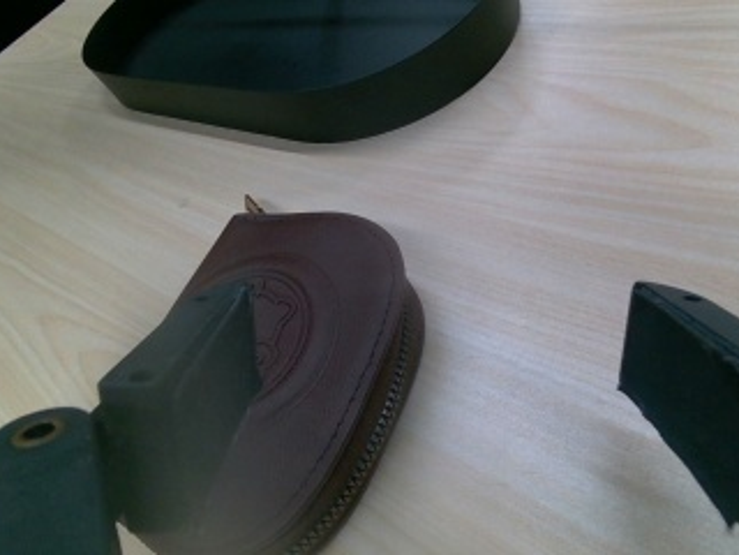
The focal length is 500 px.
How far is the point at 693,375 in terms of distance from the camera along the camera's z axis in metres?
0.075

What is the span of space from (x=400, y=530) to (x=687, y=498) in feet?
0.233

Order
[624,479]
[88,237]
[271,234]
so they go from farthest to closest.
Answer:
1. [88,237]
2. [271,234]
3. [624,479]

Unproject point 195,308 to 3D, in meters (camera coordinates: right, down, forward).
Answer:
(-0.029, 0.005, 0.085)

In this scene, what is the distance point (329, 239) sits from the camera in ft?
0.538

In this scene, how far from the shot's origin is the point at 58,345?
0.224 meters

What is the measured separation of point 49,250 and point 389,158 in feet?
0.614

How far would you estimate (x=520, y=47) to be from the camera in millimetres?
226

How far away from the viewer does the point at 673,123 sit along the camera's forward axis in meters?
0.173

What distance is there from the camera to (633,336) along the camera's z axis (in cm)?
9.1

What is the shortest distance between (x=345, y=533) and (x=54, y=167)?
0.978 ft

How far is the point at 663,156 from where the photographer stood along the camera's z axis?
0.167 metres

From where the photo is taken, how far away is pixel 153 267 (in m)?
0.231

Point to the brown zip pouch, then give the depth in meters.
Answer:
(303, 348), 0.143 meters

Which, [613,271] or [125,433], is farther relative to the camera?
[613,271]

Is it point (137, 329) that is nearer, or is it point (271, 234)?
point (271, 234)

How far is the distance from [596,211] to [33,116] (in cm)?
40.1

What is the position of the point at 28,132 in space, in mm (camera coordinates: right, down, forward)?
(-242, -103, 366)
